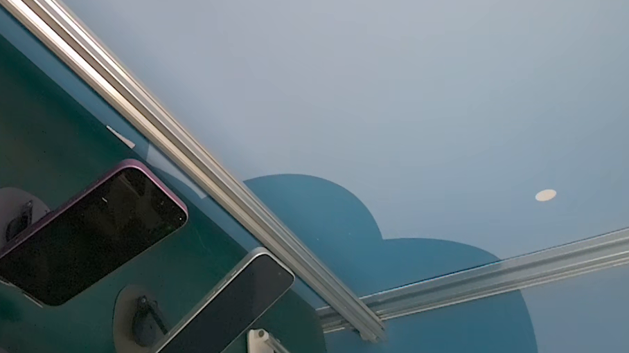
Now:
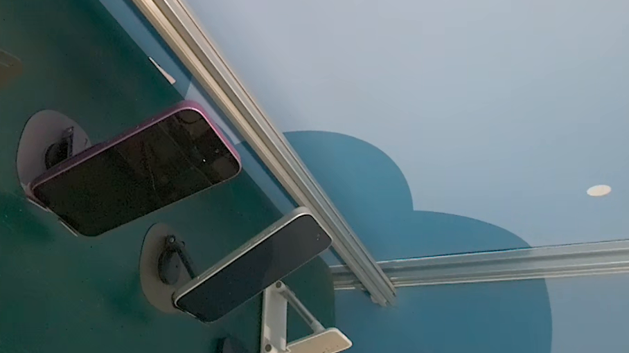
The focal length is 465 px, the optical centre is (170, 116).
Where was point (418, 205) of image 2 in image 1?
[386, 233]
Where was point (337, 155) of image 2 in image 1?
[299, 195]
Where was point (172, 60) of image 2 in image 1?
[129, 126]
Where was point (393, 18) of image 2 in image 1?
[322, 60]
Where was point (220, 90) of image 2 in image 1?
[176, 148]
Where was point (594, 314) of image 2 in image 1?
[570, 318]
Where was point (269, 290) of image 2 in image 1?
[252, 340]
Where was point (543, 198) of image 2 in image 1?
[498, 209]
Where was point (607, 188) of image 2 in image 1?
[552, 192]
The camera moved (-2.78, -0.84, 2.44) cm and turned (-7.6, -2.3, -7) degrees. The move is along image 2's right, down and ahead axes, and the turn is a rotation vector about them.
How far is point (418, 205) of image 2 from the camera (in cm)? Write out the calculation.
In image 1: (386, 233)
Lens distortion: small, but non-square pixels can throw off triangulation
Depth ≈ 69.5 cm
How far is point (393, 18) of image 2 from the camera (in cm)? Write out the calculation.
In image 1: (322, 60)
Lens distortion: small
Corrected for the turn = (322, 60) rotated by (7.6, 2.3, 7) degrees = (356, 16)
Disparity in x = 356 - 393 = -37 px
Pixels from centre = 356 - 170 = 186 px
Depth = (focal length * move right - pixels from centre * move ahead) / disparity = (465 * (-2.78) - 186 * 2.44) / (-37) = (-1292.7 - 453.84) / (-37) = -1746.54 / (-37) = 47.2 cm
